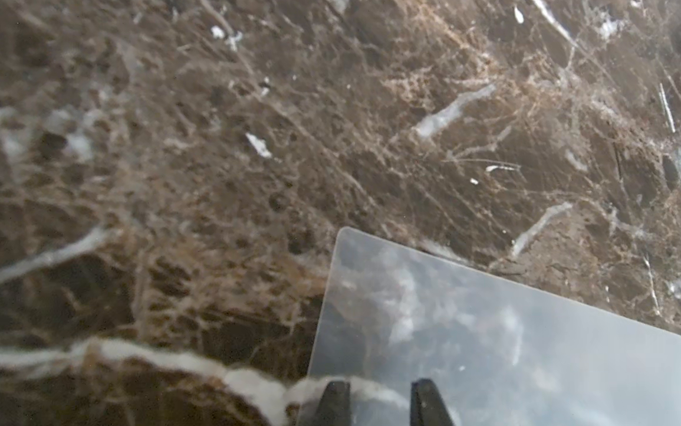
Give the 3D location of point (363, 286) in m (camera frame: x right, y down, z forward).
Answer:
(0.007, 0.018, 0.109)

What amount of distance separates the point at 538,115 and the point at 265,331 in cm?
12.5

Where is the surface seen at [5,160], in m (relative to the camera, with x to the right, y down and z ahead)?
(-0.063, -0.010, 0.080)

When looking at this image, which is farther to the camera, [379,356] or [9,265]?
[379,356]

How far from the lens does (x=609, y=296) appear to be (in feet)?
0.515

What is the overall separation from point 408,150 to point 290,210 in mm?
42

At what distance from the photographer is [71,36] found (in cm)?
8.6

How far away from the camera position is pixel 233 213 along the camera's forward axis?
9.7 centimetres

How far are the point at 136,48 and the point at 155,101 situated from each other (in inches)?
0.47

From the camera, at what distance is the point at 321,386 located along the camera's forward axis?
102 mm

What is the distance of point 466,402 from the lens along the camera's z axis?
0.120 m

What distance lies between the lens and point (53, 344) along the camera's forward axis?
8.1 cm

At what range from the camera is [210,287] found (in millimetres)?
93

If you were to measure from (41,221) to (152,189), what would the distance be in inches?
0.76

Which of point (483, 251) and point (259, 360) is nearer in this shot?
point (259, 360)

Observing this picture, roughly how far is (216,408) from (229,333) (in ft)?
0.047

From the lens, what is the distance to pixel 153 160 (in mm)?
91

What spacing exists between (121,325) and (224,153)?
1.56 inches

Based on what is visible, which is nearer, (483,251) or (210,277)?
(210,277)

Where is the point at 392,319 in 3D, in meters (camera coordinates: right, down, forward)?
(0.015, 0.027, 0.112)

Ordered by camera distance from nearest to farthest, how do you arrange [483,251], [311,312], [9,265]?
1. [9,265]
2. [311,312]
3. [483,251]

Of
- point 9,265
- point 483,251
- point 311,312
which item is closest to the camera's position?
point 9,265

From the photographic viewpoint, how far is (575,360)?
143 millimetres
